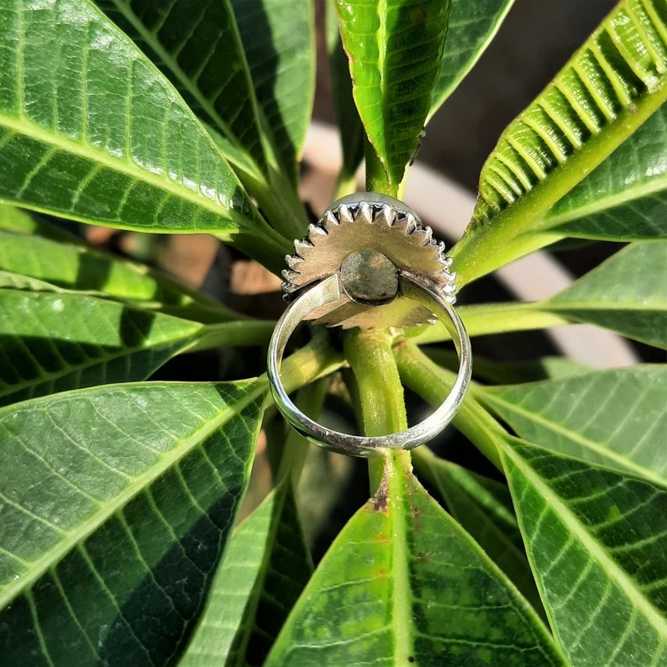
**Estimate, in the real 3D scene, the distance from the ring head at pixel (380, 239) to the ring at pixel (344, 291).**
Approximately 1.1cm.

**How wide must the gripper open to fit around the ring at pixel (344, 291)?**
Approximately 1.9cm.

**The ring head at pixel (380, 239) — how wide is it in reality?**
Approximately 1.7cm.

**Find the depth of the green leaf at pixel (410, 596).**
Approximately 9.7cm.

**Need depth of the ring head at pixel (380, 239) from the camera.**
Approximately 10.5cm.

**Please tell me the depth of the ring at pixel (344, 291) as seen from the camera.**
Approximately 11.5cm.

